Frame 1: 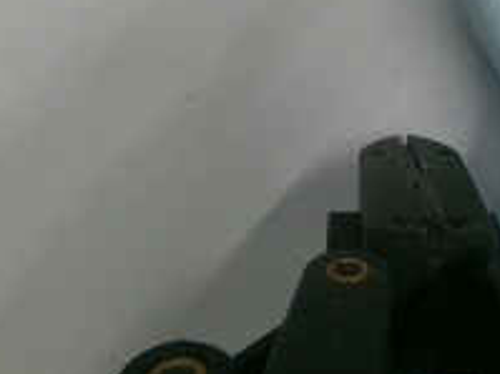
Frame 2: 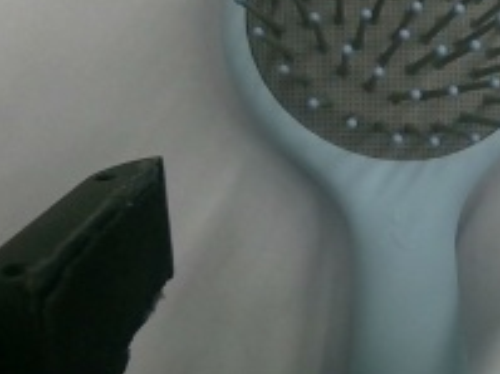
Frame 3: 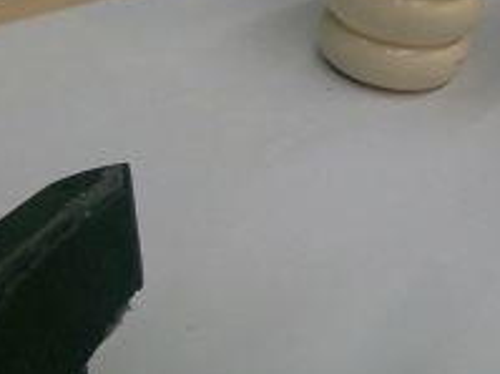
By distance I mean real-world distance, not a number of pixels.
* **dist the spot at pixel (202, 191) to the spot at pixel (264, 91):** 93 mm.
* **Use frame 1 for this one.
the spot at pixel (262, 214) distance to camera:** 115 mm.
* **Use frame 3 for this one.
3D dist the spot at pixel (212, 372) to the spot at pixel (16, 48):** 246 mm.
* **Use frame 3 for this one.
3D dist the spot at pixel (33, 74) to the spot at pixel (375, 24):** 196 mm.
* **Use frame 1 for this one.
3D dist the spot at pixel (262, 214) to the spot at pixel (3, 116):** 60 mm.
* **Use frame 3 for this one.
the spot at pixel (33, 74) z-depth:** 333 mm.
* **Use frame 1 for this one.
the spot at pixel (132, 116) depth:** 123 mm.
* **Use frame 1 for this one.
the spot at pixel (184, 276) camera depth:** 115 mm.
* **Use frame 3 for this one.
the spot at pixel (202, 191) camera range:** 266 mm.
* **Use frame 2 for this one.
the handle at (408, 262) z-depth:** 102 mm.
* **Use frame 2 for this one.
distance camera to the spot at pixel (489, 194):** 119 mm.
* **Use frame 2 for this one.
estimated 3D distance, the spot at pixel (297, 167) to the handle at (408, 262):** 29 mm.
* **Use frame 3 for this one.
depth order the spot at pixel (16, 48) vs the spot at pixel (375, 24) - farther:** The spot at pixel (16, 48).
